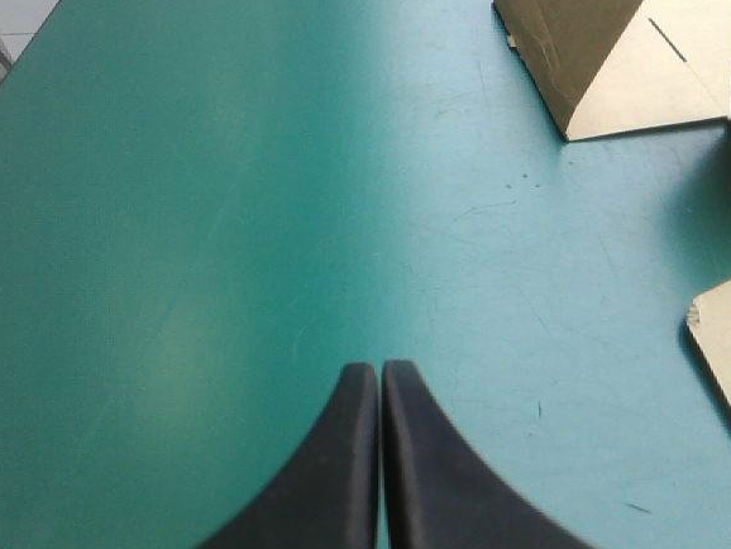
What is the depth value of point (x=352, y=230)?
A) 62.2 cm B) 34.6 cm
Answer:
B) 34.6 cm
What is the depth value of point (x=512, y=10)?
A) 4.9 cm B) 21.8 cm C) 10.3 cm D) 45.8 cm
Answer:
D) 45.8 cm
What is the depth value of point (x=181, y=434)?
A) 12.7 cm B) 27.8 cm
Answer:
B) 27.8 cm
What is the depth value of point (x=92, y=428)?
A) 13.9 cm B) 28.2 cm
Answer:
B) 28.2 cm
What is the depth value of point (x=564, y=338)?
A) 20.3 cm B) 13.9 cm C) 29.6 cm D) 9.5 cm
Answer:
C) 29.6 cm
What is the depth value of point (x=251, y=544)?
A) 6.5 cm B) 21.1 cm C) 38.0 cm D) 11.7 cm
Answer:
A) 6.5 cm
